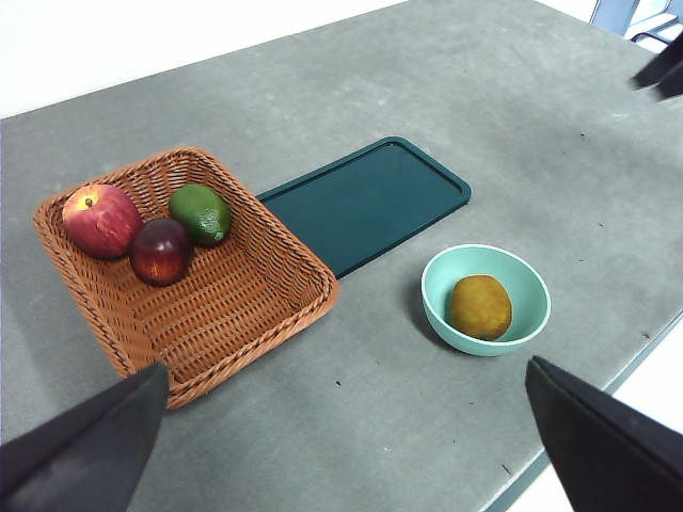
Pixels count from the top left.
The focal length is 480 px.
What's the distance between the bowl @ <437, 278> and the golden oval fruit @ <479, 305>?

roughly 2.2 in

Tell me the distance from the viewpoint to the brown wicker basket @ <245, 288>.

About 20.0 in.

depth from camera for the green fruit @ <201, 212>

Estimated at 19.9 in.

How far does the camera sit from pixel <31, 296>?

Close to 19.7 in.

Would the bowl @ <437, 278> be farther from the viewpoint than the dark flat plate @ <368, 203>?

No.

